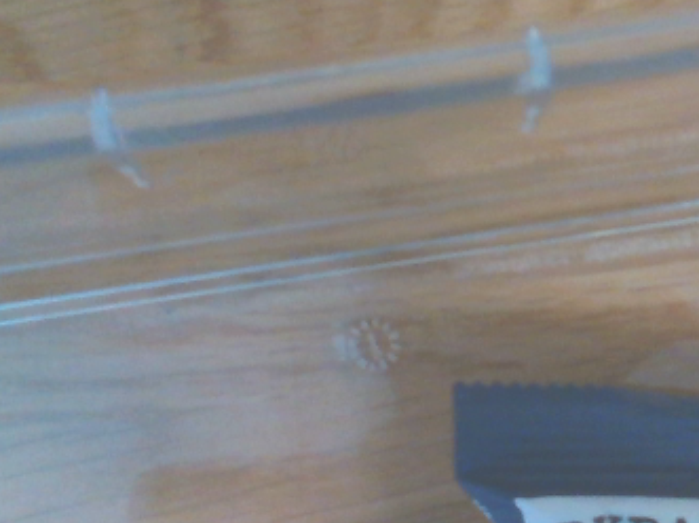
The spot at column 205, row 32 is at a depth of 7.4in.
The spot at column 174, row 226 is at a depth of 7.4in.
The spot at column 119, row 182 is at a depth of 7.4in.
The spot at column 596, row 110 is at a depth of 7.4in.
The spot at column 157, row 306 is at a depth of 7.4in.
